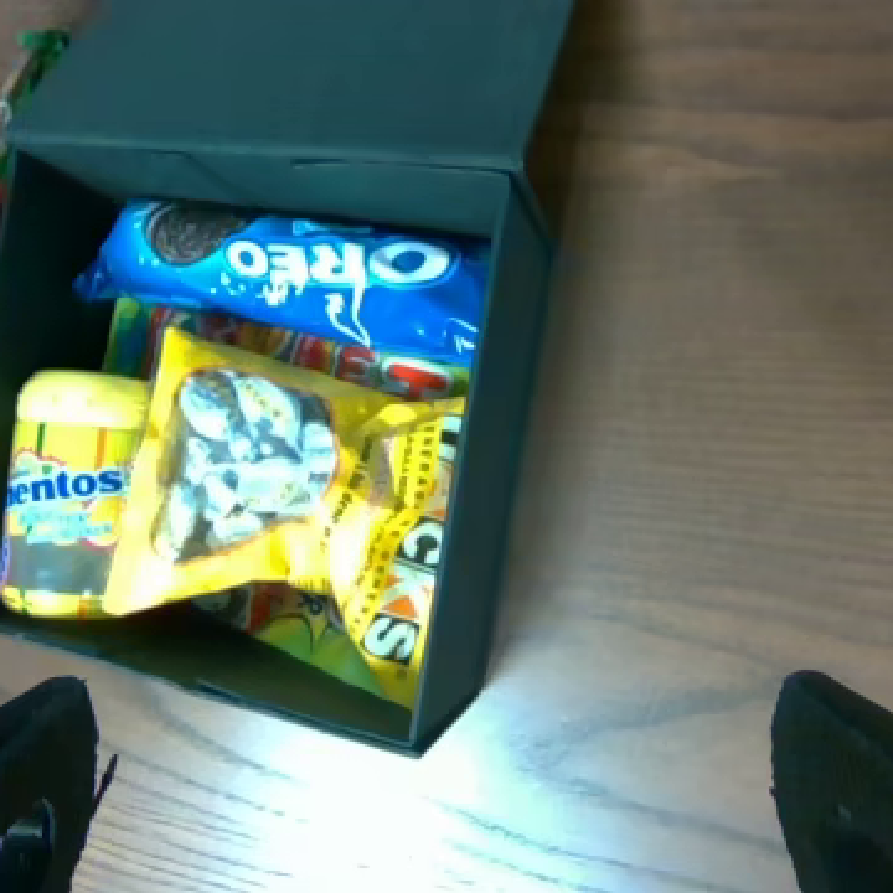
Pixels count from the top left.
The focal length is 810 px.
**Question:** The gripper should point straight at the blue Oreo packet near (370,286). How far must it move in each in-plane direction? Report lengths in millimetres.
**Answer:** 20 millimeters left, then 1 millimeter up

